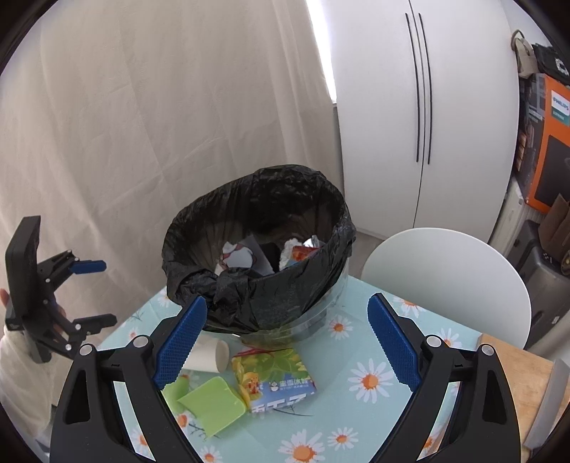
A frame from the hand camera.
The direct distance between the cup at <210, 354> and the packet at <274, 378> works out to 3.7 inches.
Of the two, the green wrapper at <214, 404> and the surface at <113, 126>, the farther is the surface at <113, 126>.
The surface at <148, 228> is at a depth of 22.5 inches.
